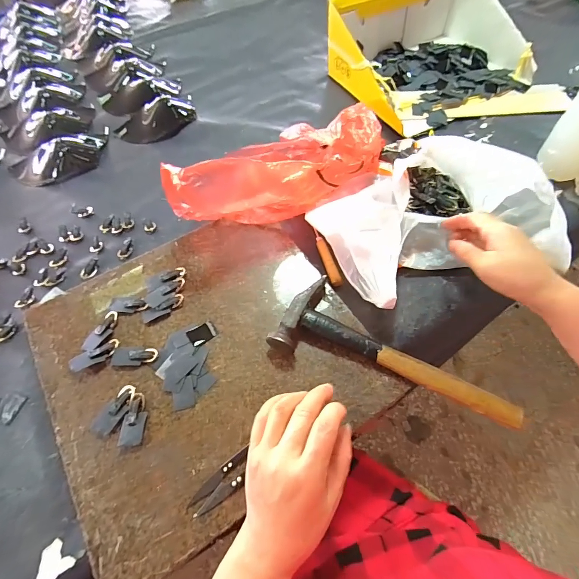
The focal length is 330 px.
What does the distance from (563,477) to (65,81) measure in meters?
1.551

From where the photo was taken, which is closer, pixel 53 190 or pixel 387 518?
pixel 387 518

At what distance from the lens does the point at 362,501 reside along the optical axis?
0.349 meters

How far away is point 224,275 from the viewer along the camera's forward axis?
0.380 m

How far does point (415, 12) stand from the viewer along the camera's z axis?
623mm

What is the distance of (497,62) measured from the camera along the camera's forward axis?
604 millimetres

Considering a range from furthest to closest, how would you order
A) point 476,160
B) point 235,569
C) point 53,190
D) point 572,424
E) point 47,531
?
point 572,424, point 53,190, point 476,160, point 47,531, point 235,569

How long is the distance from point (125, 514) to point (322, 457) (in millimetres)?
181

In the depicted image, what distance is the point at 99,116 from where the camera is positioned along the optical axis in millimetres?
602

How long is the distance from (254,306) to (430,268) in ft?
0.685

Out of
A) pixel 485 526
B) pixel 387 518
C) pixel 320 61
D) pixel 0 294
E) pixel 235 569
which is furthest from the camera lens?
pixel 485 526

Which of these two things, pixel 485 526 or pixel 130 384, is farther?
pixel 485 526

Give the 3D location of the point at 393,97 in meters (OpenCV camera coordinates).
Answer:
(0.177, -0.323, 0.543)

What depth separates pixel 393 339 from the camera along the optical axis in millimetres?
347

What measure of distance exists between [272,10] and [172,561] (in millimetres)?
1057

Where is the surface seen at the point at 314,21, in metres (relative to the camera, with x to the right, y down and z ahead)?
(0.060, -0.609, 0.750)

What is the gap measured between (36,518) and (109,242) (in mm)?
299

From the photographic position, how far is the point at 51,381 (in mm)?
333

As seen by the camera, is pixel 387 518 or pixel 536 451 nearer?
pixel 387 518

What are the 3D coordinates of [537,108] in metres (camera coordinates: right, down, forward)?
(0.410, -0.298, 0.516)

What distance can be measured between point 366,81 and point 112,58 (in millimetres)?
487

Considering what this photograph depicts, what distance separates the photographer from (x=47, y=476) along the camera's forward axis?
1.009 ft

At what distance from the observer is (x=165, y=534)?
0.264 m
